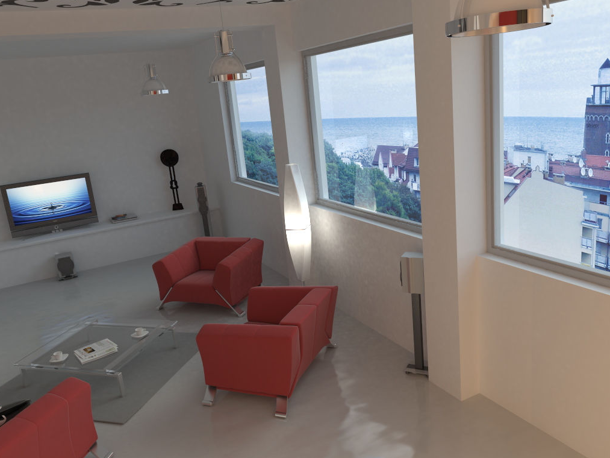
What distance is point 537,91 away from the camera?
351 cm

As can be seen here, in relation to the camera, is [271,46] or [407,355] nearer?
[407,355]

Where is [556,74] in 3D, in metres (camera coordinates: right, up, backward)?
(1.58, 0.97, -3.36)

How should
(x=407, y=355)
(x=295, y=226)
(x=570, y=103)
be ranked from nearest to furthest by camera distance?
(x=570, y=103) → (x=407, y=355) → (x=295, y=226)

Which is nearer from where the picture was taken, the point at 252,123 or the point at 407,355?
the point at 407,355

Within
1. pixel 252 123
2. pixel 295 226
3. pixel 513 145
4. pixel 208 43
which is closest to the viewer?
pixel 513 145

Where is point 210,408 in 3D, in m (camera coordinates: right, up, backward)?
(-0.82, -1.54, -4.61)

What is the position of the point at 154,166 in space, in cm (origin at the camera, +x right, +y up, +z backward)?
(-278, 115, -985)

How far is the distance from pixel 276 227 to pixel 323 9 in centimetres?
321

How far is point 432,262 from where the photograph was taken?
4311mm

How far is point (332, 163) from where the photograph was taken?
609cm

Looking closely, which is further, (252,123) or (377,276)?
(252,123)

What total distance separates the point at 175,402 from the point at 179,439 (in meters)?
0.57

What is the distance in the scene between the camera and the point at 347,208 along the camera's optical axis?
5.94 metres

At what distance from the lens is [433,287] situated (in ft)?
14.3

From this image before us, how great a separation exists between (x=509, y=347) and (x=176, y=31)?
451 cm

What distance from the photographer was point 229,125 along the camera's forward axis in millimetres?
8810

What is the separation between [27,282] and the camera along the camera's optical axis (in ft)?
28.4

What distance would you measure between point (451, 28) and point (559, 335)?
2.47 metres

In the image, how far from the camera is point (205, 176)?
33.9ft

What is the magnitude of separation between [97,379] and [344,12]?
14.1 ft

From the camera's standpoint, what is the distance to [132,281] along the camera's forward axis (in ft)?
26.8

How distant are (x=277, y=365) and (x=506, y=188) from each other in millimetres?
2252
